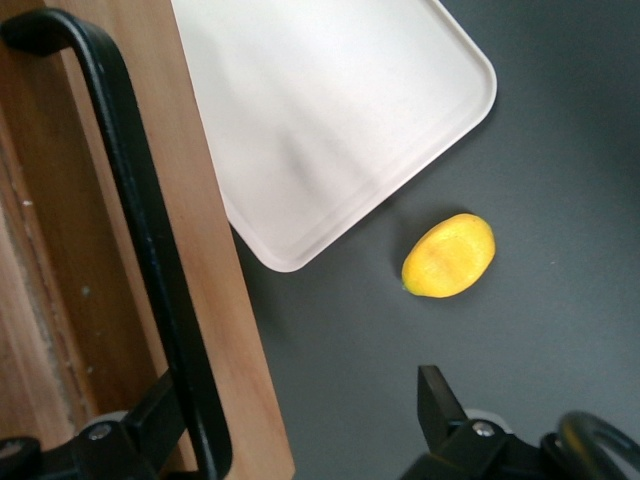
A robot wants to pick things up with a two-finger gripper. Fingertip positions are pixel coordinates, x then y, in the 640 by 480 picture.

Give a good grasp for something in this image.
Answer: [[414, 225], [477, 285]]

